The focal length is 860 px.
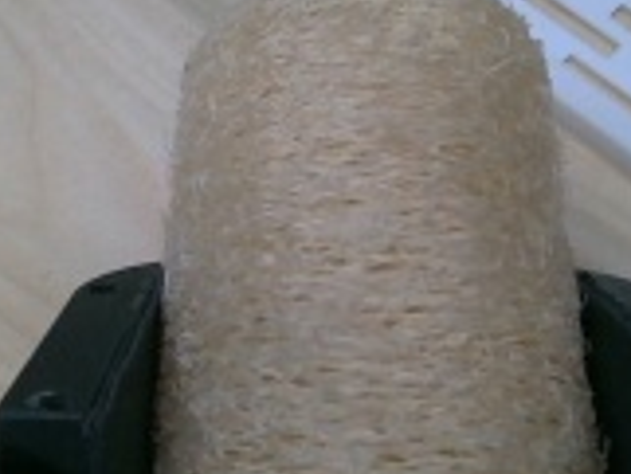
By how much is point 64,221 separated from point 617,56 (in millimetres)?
113

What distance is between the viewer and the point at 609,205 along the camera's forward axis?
16.2 cm

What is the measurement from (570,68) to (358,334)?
12.5 centimetres

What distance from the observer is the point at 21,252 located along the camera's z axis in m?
0.15

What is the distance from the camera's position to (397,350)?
0.06 m

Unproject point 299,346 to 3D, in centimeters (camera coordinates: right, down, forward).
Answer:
(-0.1, 0.8, 6.5)

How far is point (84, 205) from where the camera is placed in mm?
156

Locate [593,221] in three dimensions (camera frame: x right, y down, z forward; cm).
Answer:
(5.1, -0.3, 16.0)

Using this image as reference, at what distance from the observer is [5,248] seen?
0.498 feet

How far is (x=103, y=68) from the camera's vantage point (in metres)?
0.17

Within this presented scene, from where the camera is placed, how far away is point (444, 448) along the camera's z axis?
6.2 cm

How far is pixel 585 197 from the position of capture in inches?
6.38

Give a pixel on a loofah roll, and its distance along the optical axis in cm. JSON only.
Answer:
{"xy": [374, 284], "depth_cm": 6.6}
